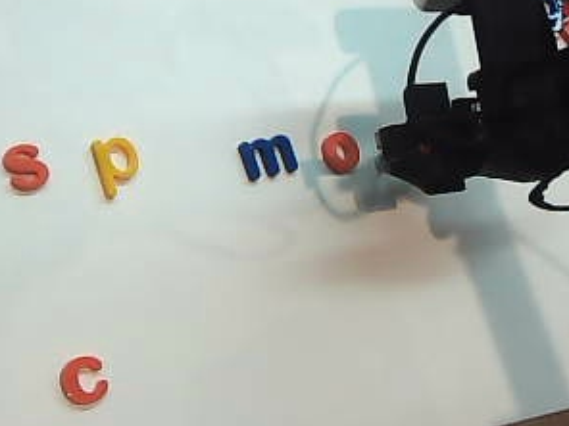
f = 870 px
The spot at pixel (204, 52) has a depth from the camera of 0.515 m.
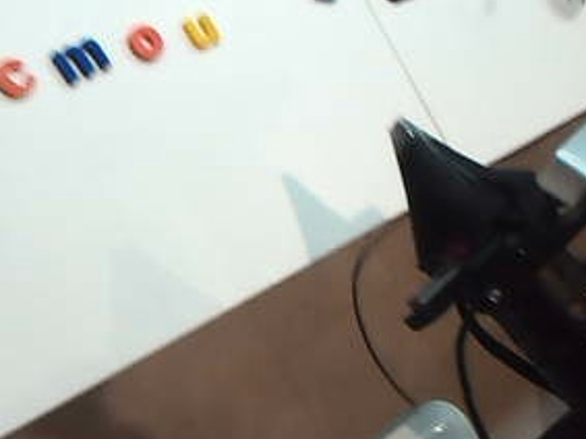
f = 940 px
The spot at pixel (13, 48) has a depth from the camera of 0.569 m.
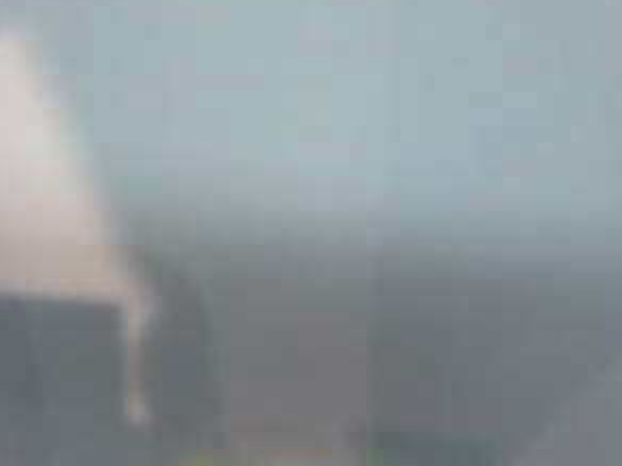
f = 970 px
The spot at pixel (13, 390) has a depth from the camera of 0.100 m.
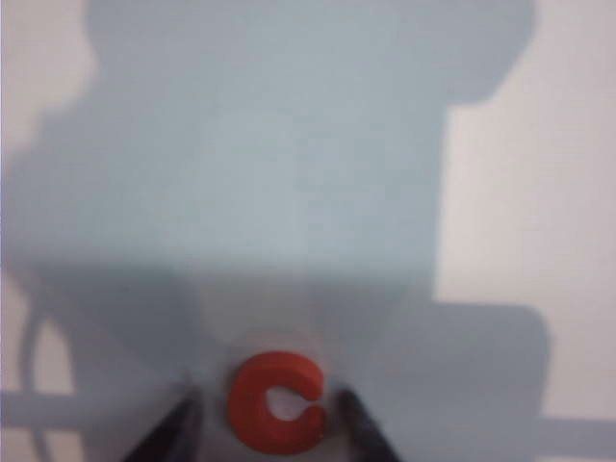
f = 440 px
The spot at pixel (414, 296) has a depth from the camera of 0.094 m.
